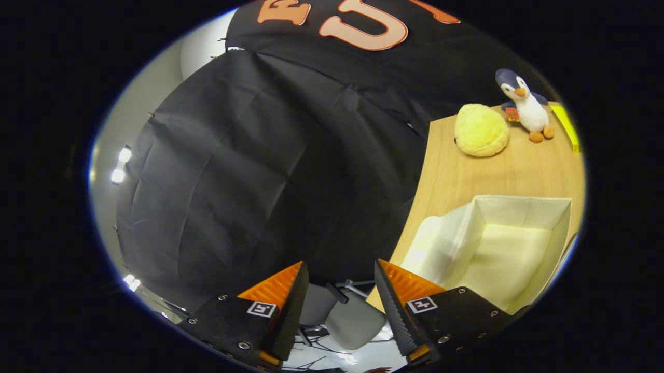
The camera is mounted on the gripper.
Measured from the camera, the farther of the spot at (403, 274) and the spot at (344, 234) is the spot at (344, 234).
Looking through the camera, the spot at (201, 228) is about 57.6 centimetres away.
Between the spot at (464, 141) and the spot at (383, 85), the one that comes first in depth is the spot at (464, 141).
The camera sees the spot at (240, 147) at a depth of 64.8 centimetres.
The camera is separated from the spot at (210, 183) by 60.0 centimetres.
